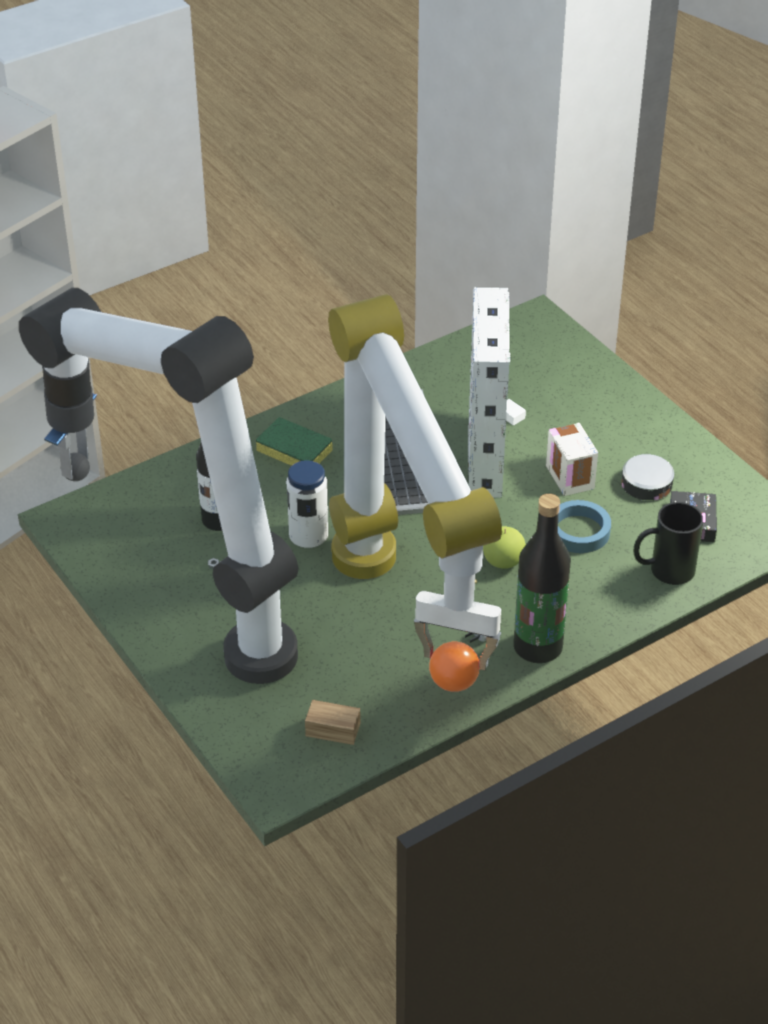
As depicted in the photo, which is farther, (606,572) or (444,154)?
(444,154)

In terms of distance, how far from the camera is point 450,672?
278.3 centimetres

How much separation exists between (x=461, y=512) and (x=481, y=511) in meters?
0.028

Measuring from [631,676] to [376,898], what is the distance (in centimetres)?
75.6

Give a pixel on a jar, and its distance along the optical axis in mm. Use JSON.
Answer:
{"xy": [307, 504], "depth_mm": 3051}

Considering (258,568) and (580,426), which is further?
(580,426)

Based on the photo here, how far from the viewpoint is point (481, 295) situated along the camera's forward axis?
3.136 m

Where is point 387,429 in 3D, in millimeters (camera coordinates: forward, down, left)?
(3312, -141, -6)

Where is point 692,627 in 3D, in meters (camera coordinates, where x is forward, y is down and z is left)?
(4.071, 0.243, -0.648)

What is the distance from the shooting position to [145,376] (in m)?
4.680

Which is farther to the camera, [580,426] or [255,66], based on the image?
[255,66]

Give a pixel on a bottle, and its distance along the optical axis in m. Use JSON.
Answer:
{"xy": [542, 588], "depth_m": 2.830}

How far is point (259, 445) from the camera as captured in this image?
3.281 m

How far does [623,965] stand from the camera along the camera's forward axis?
9.005ft

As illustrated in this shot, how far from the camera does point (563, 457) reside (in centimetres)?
317.2

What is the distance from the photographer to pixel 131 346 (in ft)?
8.725

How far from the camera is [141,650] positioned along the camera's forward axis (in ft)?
9.714

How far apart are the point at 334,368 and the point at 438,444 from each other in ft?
6.672

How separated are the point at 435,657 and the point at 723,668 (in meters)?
0.516
